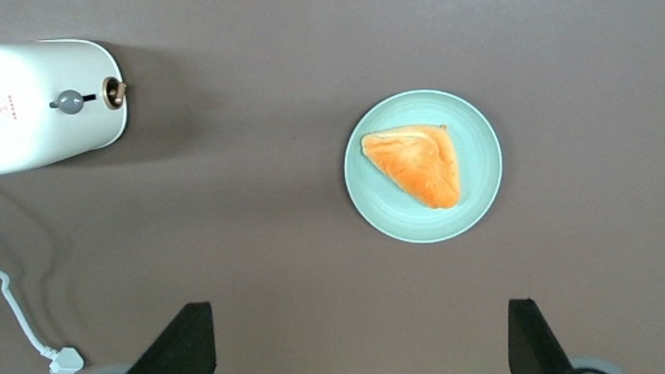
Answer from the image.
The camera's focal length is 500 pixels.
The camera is 63.7 cm above the tabletop.
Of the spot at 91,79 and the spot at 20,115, the spot at 91,79 is lower.
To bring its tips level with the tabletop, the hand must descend 49.3 cm.
